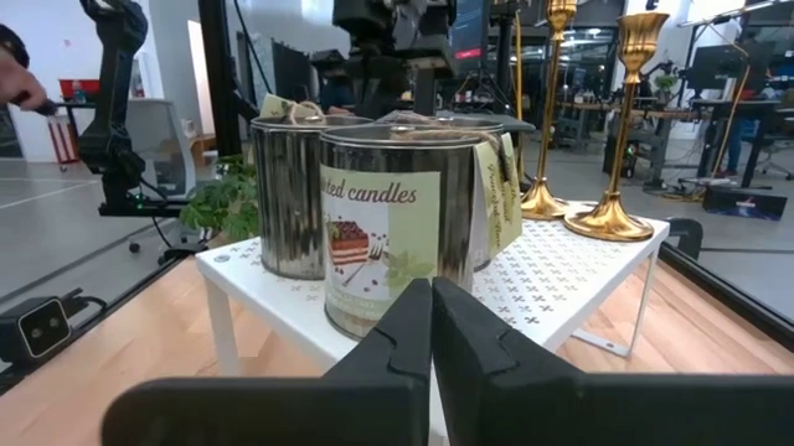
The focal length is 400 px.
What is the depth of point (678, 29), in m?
4.199
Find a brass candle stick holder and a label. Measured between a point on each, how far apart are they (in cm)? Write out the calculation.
Brass candle stick holder: at (604, 223), depth ≈ 31.7 cm
Label: at (381, 205), depth ≈ 15.7 cm
Gap in the image plane ≈ 17.2 cm
Depth gap = 31.7 - 15.7 = 16.0 cm
Total distance = √(gap in the image plane² + depth gap²) = √(17.2² + 16.0²) = 23.5 cm
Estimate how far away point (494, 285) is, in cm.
23.7
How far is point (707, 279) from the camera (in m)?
0.523
